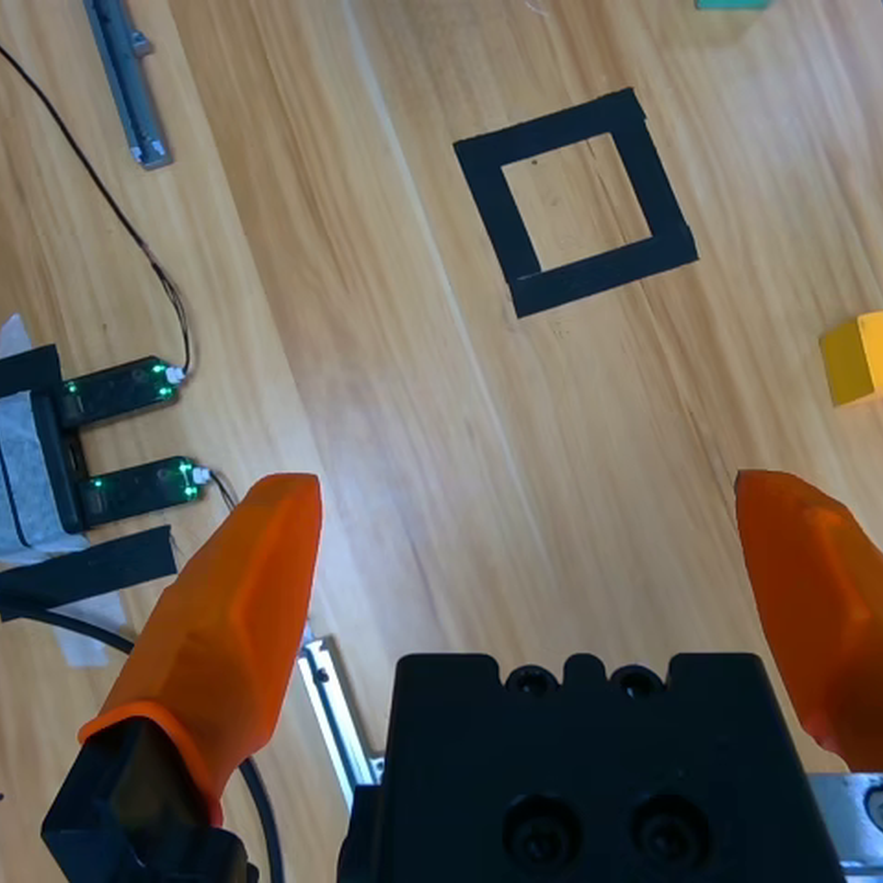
Is the breadth of the black tape rectangle at (x=541, y=289) smaller than 60 mm?
=> No.
Estimate the camera's range to the black tape rectangle at (x=541, y=289). Answer in millimetres. A rough figure will do.
=> Around 377 mm.
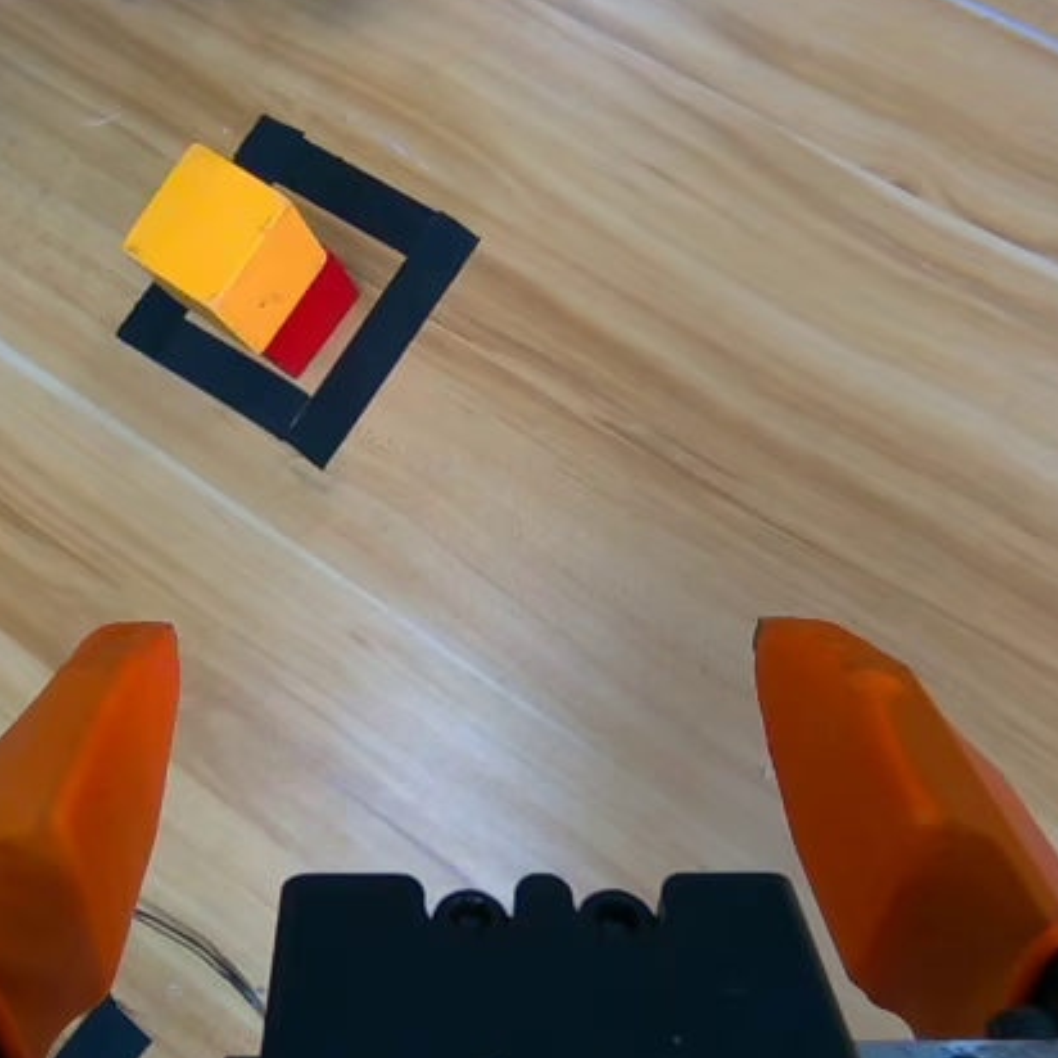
Is the breadth of the yellow cube at (x=219, y=237) smaller than 40 mm?
=> No.
Estimate the camera's range to the yellow cube at (x=219, y=237). Answer in millimetres. A rough figure will do.
=> Around 299 mm.
